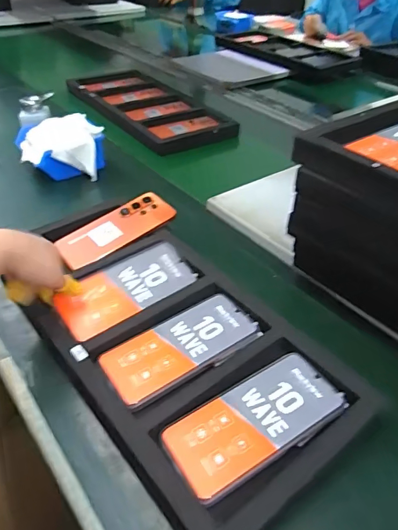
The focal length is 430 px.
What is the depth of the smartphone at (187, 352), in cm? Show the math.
Edges: (112, 386), (245, 312)
Actual size across the view ≈ 16.5 cm
Size in the image = sqrt((245 - 112)^2 + (386 - 312)^2) = 152 px
Depth = focal length * actual size / size in the image = 430 * 16.5 / 152 = 46.7 cm
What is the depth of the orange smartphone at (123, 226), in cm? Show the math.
Edges: (63, 258), (167, 202)
Actual size across the view ≈ 17.2 cm
Size in the image = sqrt((167 - 63)^2 + (258 - 202)^2) = 118 px
Depth = focal length * actual size / size in the image = 430 * 17.2 / 118 = 62.7 cm
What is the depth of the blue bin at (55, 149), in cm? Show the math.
Edges: (19, 147), (103, 147)
Actual size across the view ≈ 15.6 cm
Size in the image = 103 - 19 = 84 px
Depth = focal length * actual size / size in the image = 430 * 15.6 / 84 = 79.9 cm
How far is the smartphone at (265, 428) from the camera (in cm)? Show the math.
Edges: (180, 473), (324, 378)
Actual size across the view ≈ 16.1 cm
Size in the image = sqrt((324 - 180)^2 + (473 - 378)^2) = 173 px
Depth = focal length * actual size / size in the image = 430 * 16.1 / 173 = 40.0 cm
